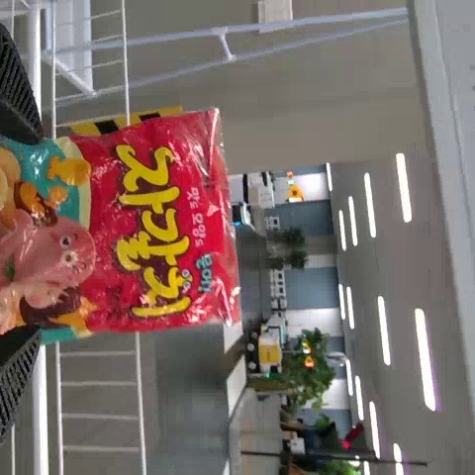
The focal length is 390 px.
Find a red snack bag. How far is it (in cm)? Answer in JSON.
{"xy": [76, 237], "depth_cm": 25.4}
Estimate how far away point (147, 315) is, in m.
0.281
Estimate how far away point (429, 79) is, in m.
0.291
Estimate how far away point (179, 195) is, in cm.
28.2
